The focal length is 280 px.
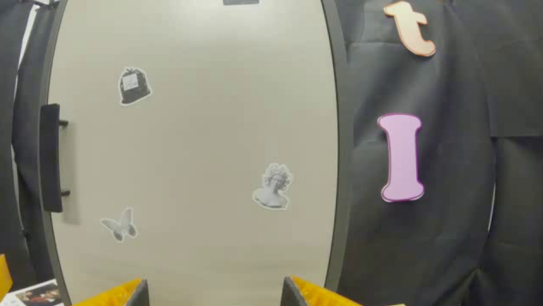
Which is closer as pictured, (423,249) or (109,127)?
(109,127)

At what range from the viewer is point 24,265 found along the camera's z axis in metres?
0.716

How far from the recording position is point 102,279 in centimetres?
29.2

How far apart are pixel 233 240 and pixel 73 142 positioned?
253 millimetres

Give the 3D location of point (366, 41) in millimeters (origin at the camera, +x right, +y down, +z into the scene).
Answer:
(372, -466, 907)

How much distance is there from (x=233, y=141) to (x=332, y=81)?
0.431 ft

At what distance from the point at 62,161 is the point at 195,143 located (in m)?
0.197

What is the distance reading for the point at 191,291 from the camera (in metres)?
0.290

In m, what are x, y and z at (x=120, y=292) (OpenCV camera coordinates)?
(-0.075, 0.082, 0.110)

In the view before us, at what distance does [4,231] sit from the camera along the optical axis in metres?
0.663

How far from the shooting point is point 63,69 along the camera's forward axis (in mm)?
298

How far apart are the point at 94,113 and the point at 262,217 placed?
253 millimetres

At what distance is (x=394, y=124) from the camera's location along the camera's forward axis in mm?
901

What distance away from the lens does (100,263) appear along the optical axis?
0.955 ft

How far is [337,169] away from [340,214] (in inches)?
2.16

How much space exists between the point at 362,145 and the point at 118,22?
2.687ft

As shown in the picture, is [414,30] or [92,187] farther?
[414,30]

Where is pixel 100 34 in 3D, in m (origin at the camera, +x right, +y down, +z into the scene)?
(-0.223, -0.197, 0.297)

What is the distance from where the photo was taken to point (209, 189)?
290mm

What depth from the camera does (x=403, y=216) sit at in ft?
2.929

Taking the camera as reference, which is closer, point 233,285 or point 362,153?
point 233,285
